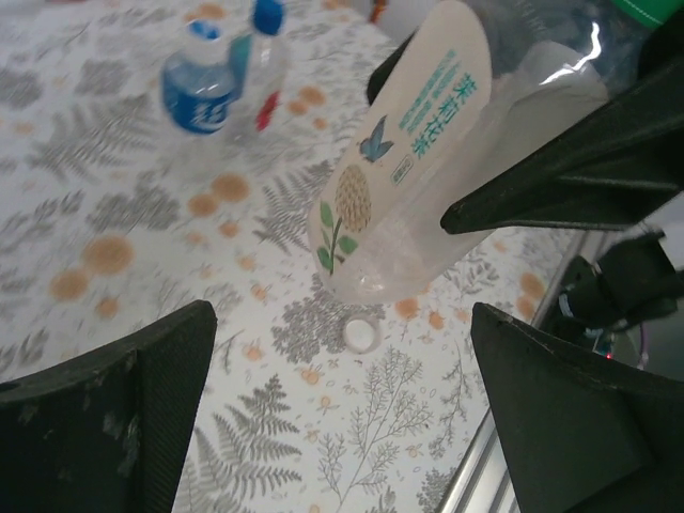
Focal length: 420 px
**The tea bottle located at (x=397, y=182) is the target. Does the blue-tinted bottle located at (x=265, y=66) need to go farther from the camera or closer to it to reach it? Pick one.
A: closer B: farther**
A

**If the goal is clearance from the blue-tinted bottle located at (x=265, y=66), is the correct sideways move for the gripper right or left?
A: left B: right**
B

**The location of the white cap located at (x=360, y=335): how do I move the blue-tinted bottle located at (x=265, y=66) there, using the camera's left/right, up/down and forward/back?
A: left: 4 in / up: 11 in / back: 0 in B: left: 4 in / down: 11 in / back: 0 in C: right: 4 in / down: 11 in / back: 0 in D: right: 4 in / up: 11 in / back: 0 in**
C

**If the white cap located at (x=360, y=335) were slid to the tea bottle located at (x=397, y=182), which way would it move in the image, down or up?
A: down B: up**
B

